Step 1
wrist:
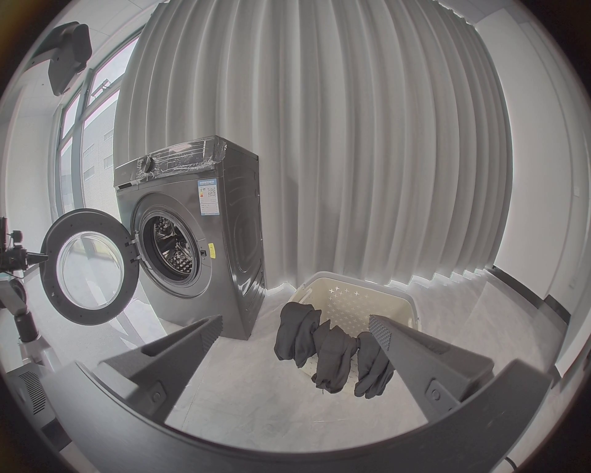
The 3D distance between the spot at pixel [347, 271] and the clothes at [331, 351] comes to 74.2 cm.
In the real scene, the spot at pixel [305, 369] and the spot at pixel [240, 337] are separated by 33.1 cm, point to point.
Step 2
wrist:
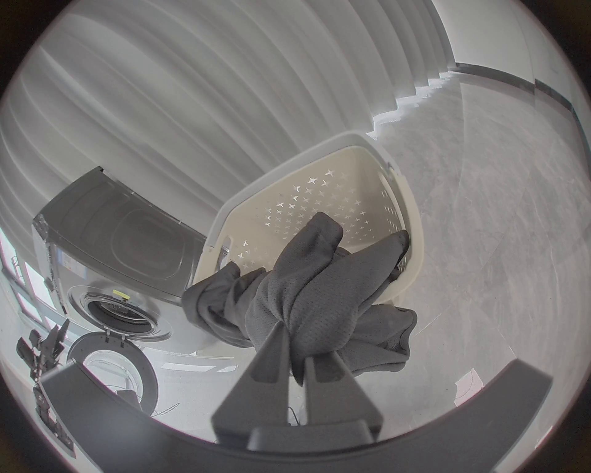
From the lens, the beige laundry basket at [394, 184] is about 14.1 cm away.
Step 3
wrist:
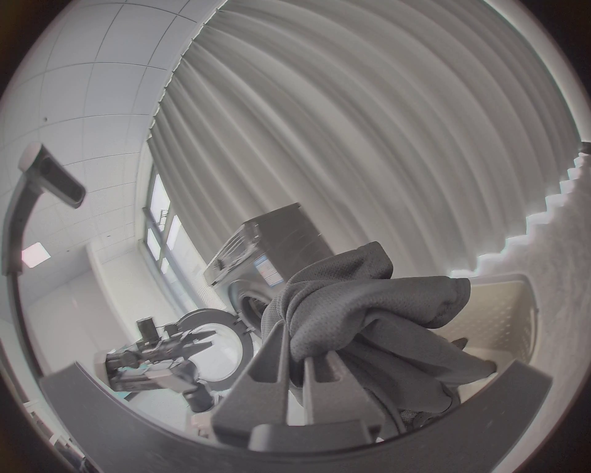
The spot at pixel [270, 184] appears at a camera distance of 96.4 cm.
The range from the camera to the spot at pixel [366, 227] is 74.2 cm.
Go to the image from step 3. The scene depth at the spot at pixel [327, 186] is 78.6 cm.
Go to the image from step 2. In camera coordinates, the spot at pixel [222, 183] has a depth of 66.2 cm.
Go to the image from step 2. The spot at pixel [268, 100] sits 49.2 cm from the camera.
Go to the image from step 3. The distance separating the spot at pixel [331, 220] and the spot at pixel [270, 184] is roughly 43.6 cm.
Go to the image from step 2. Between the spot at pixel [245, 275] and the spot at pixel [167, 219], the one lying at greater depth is the spot at pixel [167, 219].
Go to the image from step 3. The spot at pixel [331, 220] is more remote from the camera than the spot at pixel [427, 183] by 27.4 cm.
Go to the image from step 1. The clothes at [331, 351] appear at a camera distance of 33.6 cm.
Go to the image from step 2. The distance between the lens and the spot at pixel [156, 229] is 50.0 cm.
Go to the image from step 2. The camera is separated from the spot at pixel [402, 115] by 67.7 cm.
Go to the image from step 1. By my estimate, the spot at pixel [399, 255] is 98.8 cm from the camera.
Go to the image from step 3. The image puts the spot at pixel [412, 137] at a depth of 51.7 cm.
